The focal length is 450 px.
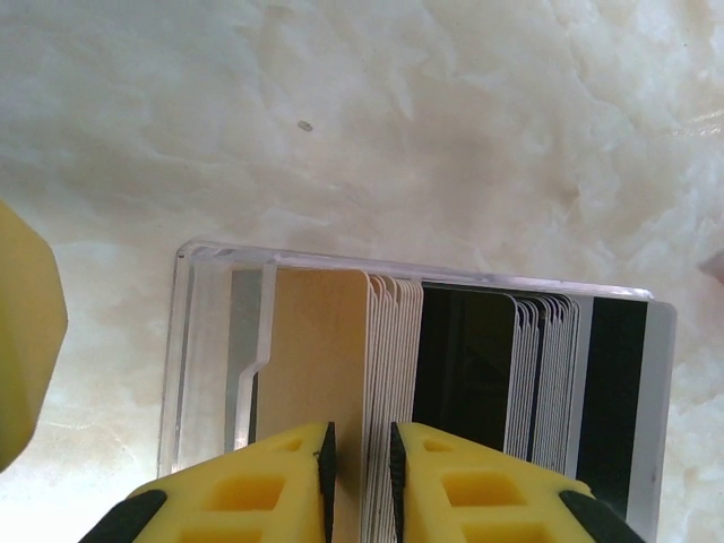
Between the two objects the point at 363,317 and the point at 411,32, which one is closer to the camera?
the point at 363,317

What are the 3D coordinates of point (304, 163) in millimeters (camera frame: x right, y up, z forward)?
(-19, 37, 144)

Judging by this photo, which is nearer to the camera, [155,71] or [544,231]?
[155,71]

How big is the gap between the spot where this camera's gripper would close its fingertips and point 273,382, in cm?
4.2

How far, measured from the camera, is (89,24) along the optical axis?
0.391 feet

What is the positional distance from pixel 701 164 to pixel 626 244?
0.230 feet

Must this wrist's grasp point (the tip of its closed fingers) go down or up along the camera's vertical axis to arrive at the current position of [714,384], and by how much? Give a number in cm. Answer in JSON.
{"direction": "down", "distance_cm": 2.3}

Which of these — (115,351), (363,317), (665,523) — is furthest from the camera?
(665,523)

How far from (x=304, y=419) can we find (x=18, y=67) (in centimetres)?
11.6

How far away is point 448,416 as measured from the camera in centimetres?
9.8

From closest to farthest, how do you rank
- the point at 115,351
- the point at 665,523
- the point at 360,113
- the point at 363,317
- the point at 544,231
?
the point at 363,317 → the point at 115,351 → the point at 360,113 → the point at 544,231 → the point at 665,523

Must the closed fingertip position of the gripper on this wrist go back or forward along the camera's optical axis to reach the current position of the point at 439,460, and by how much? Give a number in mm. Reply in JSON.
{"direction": "back", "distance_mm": 21}

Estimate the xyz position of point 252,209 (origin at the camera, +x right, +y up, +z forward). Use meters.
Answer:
(-0.034, 0.021, 0.138)

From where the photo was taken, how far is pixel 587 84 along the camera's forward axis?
0.192 metres

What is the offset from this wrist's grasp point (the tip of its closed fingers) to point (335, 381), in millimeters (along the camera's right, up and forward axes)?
(-6, 12, 3)

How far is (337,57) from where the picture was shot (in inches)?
5.79

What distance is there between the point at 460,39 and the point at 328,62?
0.181 feet

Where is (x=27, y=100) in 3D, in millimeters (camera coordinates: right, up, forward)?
(-87, 46, 114)

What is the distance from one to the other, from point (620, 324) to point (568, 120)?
0.371 feet

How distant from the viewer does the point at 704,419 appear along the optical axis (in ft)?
0.770

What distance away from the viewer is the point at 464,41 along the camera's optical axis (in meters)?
0.166

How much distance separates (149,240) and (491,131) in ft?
0.422

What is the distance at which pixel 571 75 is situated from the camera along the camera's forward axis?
0.618 ft

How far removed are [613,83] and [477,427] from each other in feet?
0.588

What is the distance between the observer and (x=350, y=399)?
0.091 meters

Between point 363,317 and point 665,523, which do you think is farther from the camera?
point 665,523

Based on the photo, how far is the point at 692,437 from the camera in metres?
0.232
